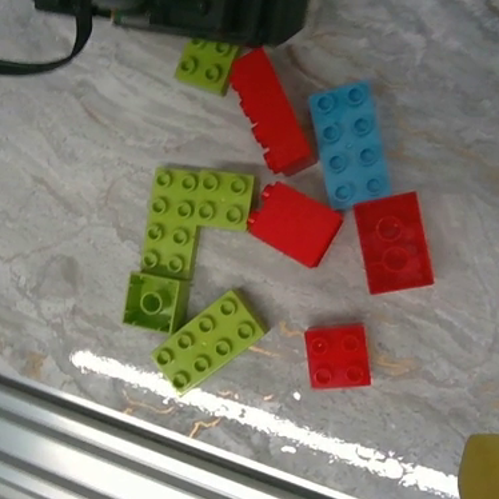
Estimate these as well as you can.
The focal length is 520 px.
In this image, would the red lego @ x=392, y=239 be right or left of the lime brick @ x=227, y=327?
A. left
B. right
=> B.
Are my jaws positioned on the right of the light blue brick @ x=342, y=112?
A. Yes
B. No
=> B.
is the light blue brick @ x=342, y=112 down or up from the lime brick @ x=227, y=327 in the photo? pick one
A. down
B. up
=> B.
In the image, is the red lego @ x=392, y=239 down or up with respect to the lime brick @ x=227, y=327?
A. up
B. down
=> A.
